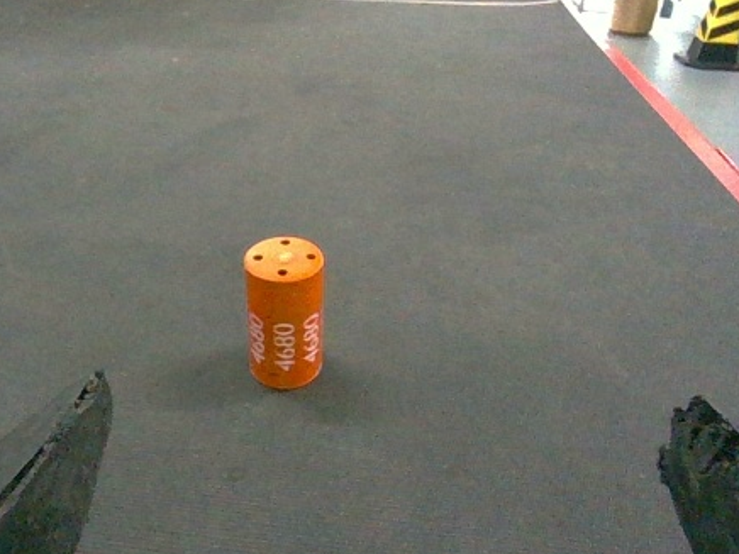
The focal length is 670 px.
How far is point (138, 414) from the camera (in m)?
0.385
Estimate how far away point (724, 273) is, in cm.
51.7
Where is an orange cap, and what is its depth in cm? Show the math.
Pixel: (287, 314)
Edge pixels: (283, 236), (283, 390)
Apparent span = 390 - 236 = 154 px
Real span ≈ 9.2 cm
Depth = focal length × real span / apparent span = 670 × 9.2 / 154 = 40.0 cm
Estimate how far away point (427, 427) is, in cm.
37.7
